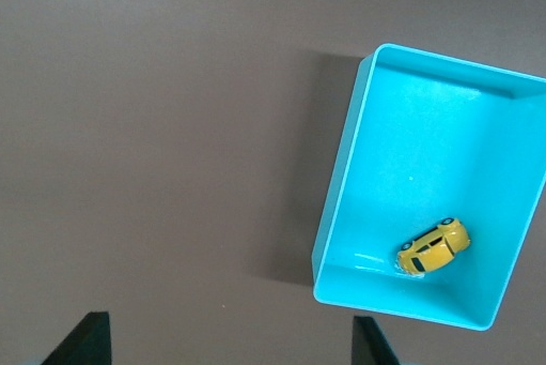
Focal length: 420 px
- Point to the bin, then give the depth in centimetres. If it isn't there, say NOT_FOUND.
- (340, 193), 47.1 cm
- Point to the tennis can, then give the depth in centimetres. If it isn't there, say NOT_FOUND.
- NOT_FOUND
